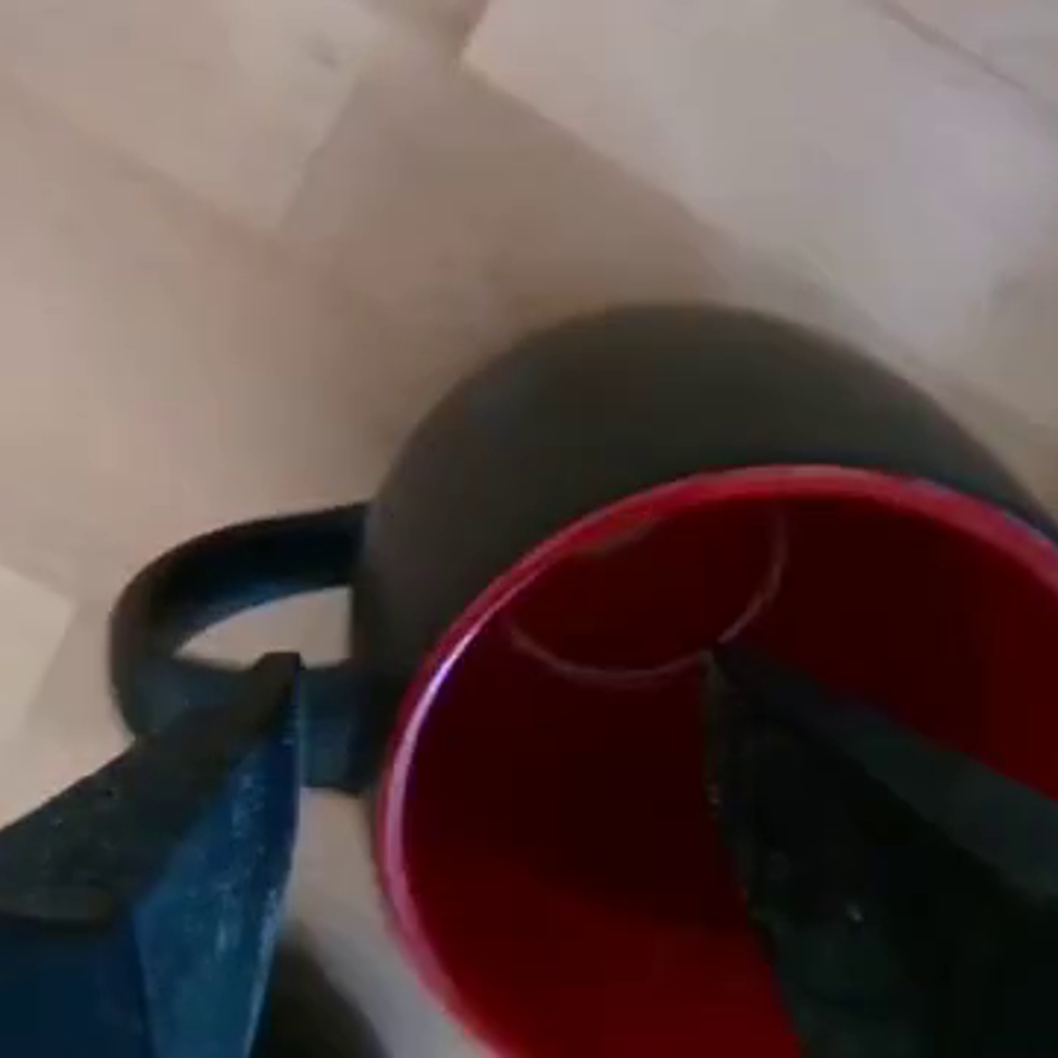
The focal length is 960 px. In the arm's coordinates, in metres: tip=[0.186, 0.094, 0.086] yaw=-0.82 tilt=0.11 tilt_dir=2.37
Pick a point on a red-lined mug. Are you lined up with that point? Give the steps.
Red-lined mug: pixel (580, 780)
Where the gripper would land: (523, 450)
Gap right in the picture ≈ 0.012 m
Gap up in the picture ≈ -0.044 m
Picture right, in the arm's axes = (cos(yaw), sin(yaw)) = (cos(-0.82), sin(-0.82)) = (0.682, -0.731)
Picture up, in the arm's axes = (-sin(yaw), cos(yaw)) = (0.731, 0.682)
Move = gap right * picture right + gap up * picture up = 0.012 * (0.682, -0.731) + (-0.044) * (0.731, 0.682) = (-0.024, -0.039) m
Target = tip + move = (0.186, 0.094) + (-0.024, -0.039) = (0.162, 0.055) m
Length of the move = sqrt((-0.024)^2 + (-0.039)^2) = 0.046 m
Lined up (within 0.02 m)? 0.046 >= 0.02, so no
